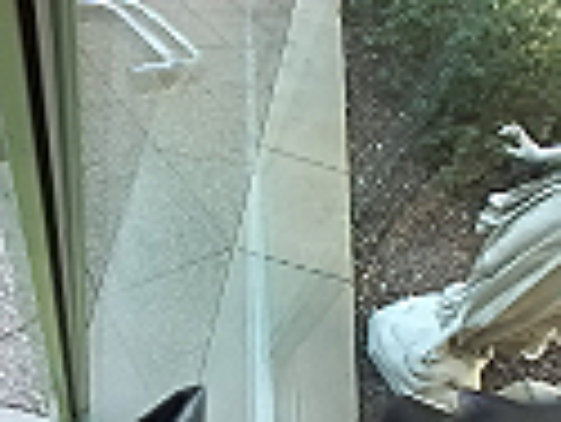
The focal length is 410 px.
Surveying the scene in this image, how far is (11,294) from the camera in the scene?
128.4 centimetres

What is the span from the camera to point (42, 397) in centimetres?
98.4

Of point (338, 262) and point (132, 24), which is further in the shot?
point (338, 262)

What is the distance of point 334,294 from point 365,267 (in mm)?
194

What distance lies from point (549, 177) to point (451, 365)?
2.012 ft

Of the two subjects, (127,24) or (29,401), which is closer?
(127,24)

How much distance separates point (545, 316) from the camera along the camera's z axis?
3.140 feet

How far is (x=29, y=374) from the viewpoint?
109.7cm

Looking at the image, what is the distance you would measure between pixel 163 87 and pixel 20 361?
113.7 centimetres

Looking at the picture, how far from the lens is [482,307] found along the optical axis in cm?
108.2

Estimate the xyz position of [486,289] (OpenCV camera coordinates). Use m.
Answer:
(0.544, 0.208, 1.064)

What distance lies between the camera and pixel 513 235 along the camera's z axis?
996 mm

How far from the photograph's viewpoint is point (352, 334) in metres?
1.413

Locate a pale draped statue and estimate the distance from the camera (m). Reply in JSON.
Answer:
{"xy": [545, 249], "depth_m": 0.905}

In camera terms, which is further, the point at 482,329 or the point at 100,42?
the point at 482,329

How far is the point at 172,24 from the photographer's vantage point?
34.4 cm

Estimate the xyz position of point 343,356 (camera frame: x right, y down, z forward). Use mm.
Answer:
(208, 485, 1340)

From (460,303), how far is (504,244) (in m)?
0.246
